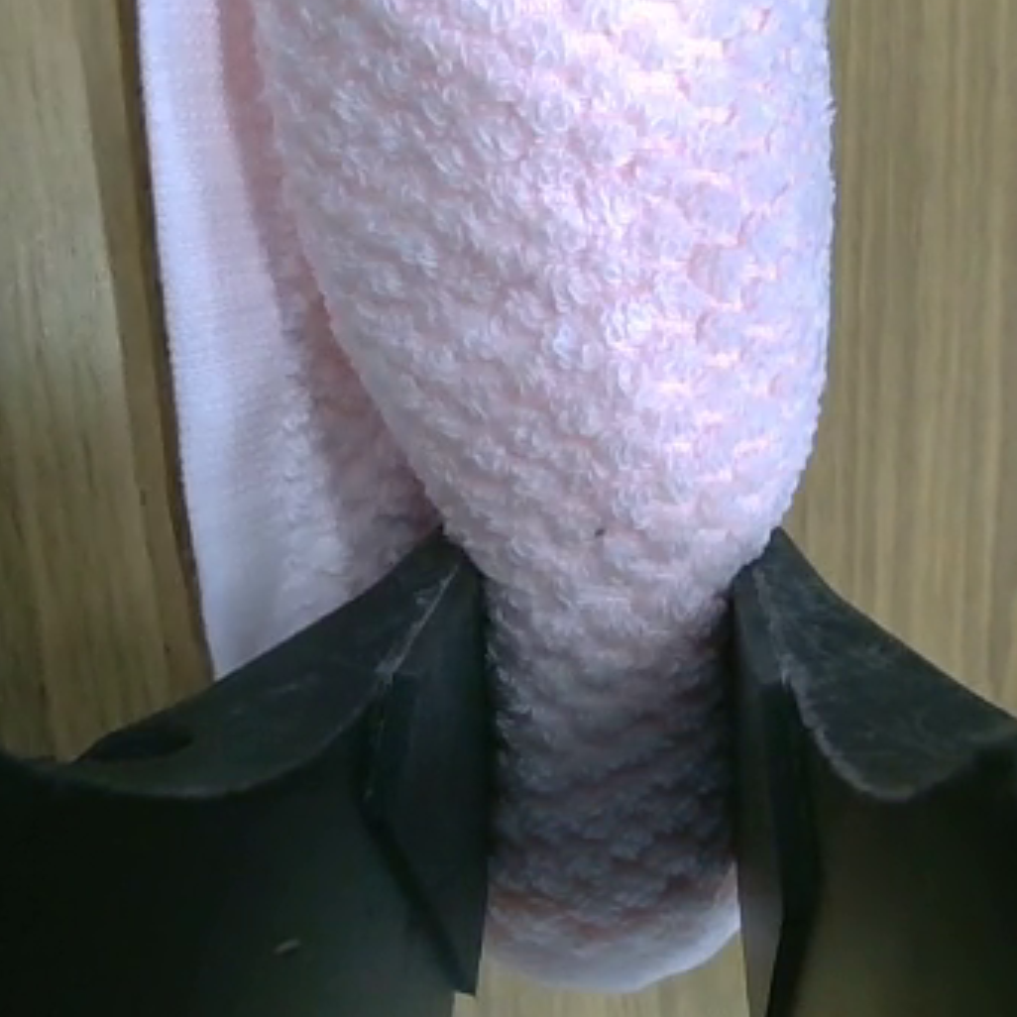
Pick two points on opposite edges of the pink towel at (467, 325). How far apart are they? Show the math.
Actual span ≈ 6.6 cm
Endpoints: (170, 325), (825, 325)
Span in pixels = 825 - 170 = 655 px
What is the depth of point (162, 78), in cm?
11.4
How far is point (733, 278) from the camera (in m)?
0.103
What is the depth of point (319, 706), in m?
0.082
